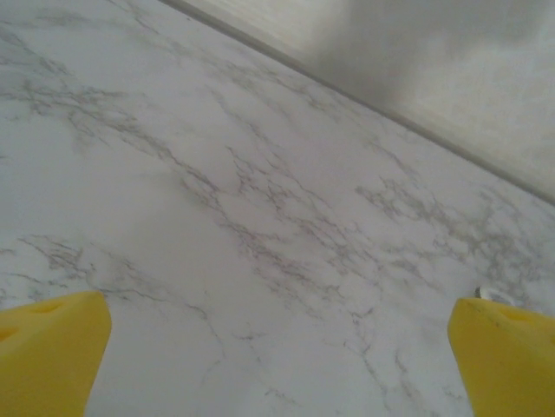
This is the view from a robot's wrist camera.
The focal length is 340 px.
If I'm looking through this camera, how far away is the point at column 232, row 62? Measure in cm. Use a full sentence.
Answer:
The depth of the point at column 232, row 62 is 41.2 cm.
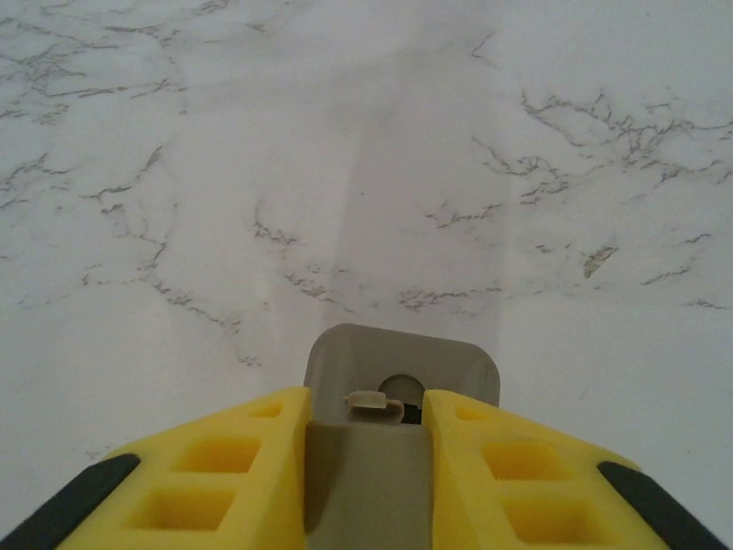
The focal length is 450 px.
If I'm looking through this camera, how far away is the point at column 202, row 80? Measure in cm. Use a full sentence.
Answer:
The depth of the point at column 202, row 80 is 16.1 cm.
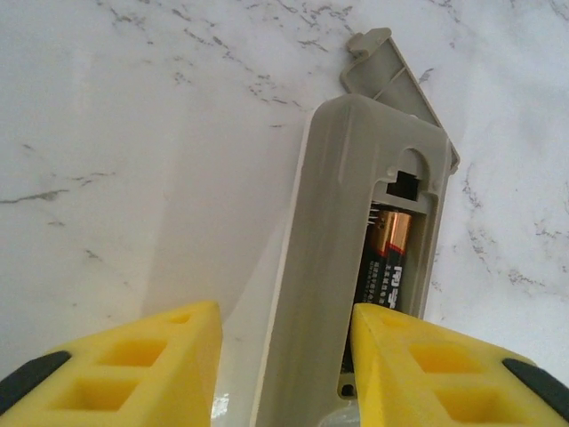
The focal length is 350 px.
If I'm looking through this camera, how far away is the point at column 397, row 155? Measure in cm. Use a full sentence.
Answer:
The depth of the point at column 397, row 155 is 9.1 cm.
